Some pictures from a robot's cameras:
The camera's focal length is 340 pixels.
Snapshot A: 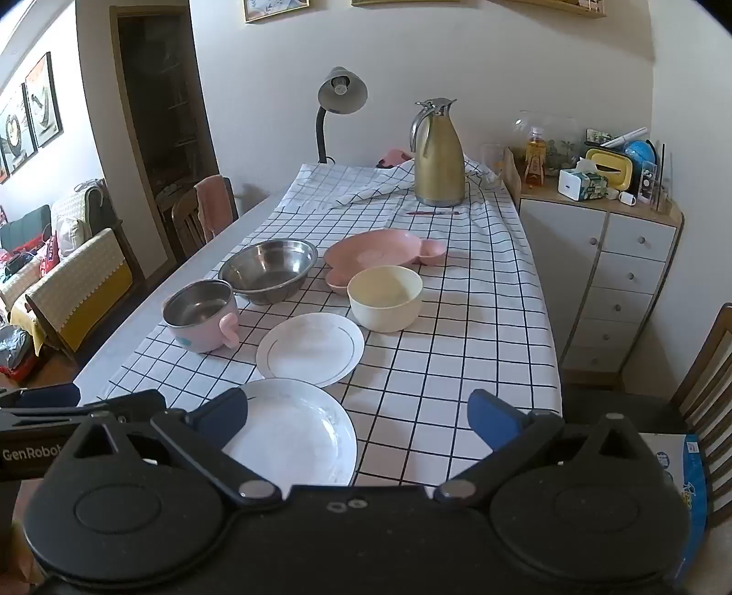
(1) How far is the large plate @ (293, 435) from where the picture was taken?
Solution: approximately 38.3 centimetres
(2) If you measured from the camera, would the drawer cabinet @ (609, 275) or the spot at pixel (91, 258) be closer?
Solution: the drawer cabinet @ (609, 275)
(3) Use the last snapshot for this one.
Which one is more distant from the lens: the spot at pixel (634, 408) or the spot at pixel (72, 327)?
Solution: the spot at pixel (72, 327)
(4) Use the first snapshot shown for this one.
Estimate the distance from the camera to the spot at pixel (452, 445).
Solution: approximately 36.0 centimetres
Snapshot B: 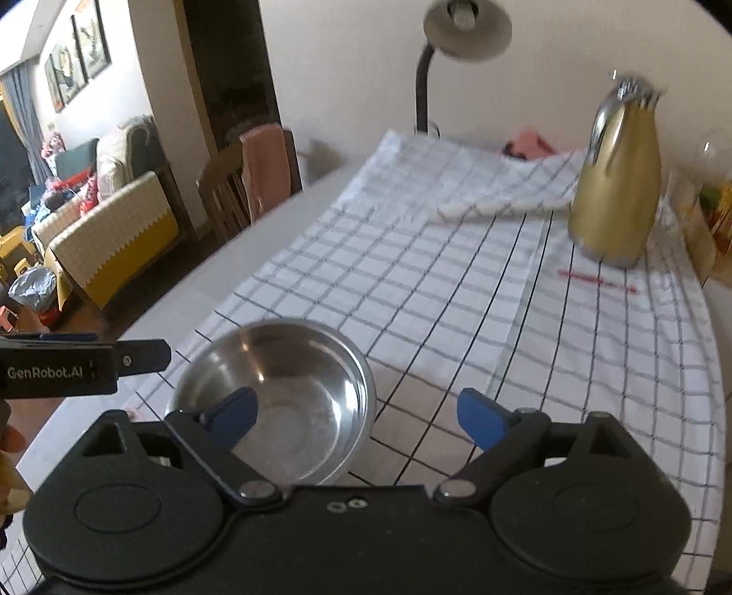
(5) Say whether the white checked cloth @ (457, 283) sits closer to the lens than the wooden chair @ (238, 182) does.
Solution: yes
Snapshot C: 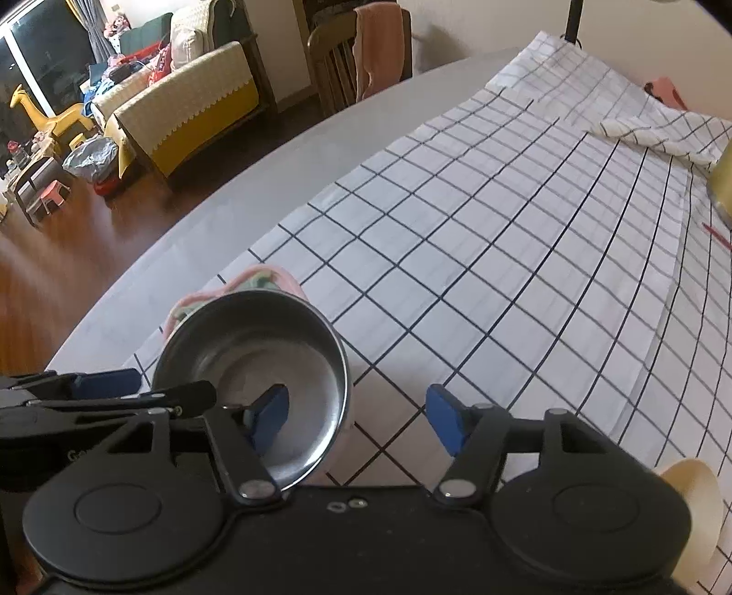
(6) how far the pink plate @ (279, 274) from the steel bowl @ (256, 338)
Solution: approximately 4.2 centimetres
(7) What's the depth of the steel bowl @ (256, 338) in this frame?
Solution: approximately 20.0 centimetres
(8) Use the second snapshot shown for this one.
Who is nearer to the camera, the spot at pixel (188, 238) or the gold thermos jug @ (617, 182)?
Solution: the gold thermos jug @ (617, 182)
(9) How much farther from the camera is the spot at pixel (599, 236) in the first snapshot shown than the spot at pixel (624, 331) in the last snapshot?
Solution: 62.5 centimetres
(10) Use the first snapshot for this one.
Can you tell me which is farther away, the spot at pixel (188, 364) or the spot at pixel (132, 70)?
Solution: the spot at pixel (132, 70)
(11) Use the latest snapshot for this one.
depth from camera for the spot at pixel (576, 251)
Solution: approximately 28.2 centimetres
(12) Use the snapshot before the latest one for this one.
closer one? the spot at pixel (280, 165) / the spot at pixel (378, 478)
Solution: the spot at pixel (378, 478)
